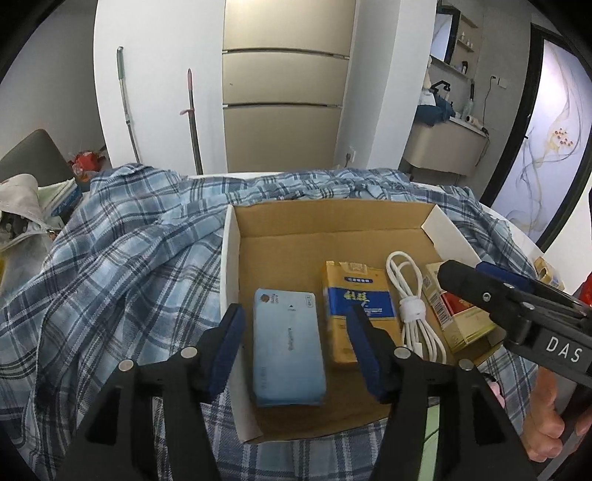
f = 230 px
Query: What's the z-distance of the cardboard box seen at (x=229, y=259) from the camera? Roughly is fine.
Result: around 16 centimeters
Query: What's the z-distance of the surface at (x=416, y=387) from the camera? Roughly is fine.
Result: around 6 centimeters
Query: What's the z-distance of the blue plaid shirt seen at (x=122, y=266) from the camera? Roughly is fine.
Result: around 16 centimeters
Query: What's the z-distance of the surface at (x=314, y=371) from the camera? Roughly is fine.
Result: around 12 centimeters
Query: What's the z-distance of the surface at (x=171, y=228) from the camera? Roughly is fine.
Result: around 20 centimeters
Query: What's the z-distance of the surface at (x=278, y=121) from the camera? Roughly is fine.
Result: around 88 centimeters
